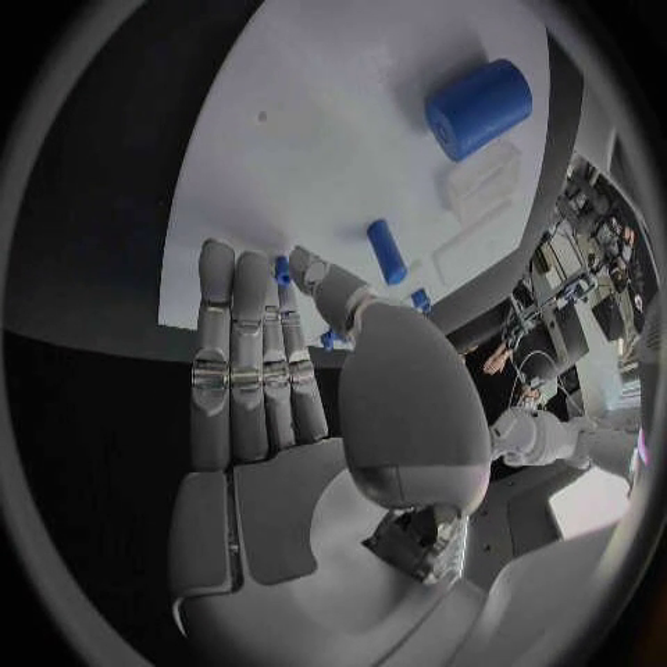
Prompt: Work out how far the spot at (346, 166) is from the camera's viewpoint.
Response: 0.096 m

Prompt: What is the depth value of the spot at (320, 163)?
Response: 0.091 m

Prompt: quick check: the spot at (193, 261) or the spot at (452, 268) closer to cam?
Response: The spot at (193, 261)

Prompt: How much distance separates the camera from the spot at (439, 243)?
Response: 0.178 m

